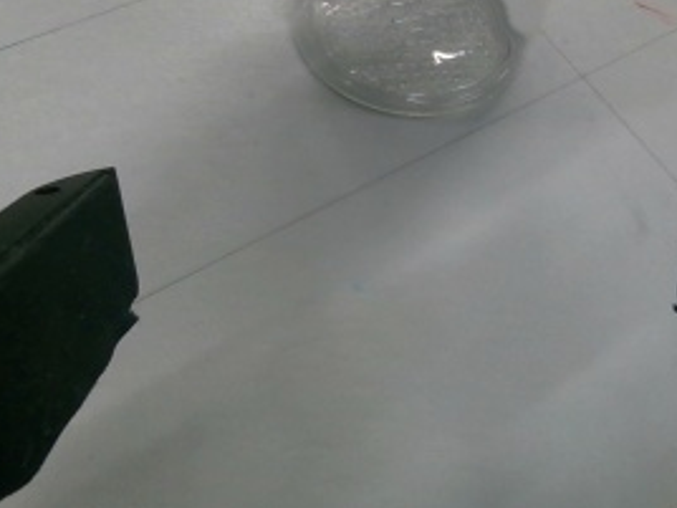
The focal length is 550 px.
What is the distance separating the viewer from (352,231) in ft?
0.470

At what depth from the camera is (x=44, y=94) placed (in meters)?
0.158

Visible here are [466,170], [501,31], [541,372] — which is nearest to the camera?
[541,372]

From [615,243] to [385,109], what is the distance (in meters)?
0.074

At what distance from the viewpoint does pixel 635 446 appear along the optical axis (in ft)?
0.406

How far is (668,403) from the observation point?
0.418ft

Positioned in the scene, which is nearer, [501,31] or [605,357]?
[605,357]

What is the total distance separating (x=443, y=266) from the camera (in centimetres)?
14.0

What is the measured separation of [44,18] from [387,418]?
15.4 centimetres

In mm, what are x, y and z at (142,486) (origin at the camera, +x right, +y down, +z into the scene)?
(-41, 49, 119)

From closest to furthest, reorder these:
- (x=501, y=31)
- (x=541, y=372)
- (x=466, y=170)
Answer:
(x=541, y=372), (x=466, y=170), (x=501, y=31)

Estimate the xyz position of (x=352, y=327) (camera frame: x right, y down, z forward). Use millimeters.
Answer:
(4, 18, 134)

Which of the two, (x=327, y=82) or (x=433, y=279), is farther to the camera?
(x=327, y=82)

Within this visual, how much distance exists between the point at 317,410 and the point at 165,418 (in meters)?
0.033

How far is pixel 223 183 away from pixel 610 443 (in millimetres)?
115

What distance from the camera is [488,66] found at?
16.5cm

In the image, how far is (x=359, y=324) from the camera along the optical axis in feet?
0.439

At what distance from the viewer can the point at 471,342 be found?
13.2cm

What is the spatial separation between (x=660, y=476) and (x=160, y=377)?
0.382 ft

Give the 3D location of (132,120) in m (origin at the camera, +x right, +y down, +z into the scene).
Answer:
(-0.057, -0.037, 0.155)

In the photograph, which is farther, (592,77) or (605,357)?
(592,77)

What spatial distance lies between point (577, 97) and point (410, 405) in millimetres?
106

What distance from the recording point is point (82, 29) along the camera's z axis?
168mm
